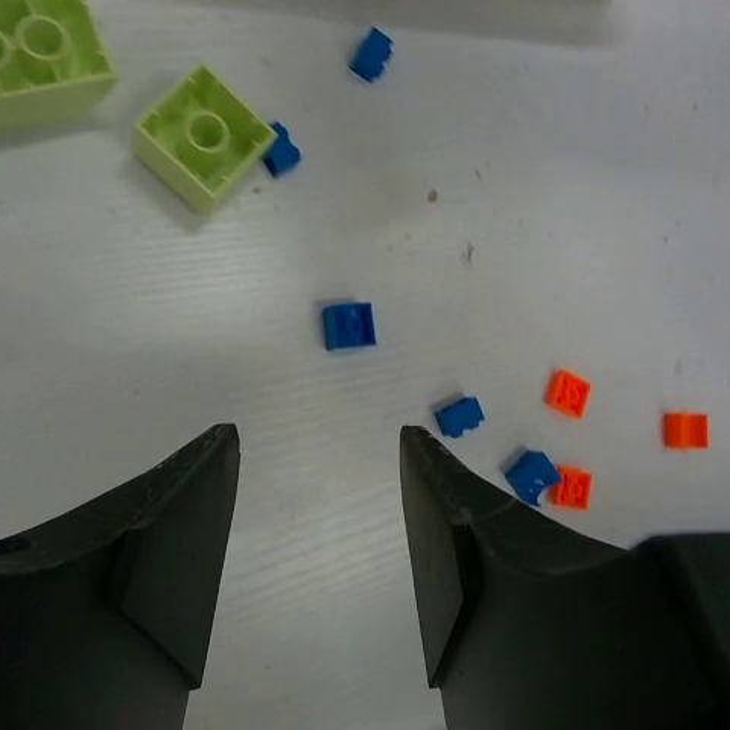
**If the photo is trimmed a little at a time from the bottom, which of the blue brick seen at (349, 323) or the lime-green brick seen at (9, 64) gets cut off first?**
the blue brick

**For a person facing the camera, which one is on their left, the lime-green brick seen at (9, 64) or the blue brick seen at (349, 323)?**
the blue brick

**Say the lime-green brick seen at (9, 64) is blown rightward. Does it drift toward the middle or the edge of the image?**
the middle

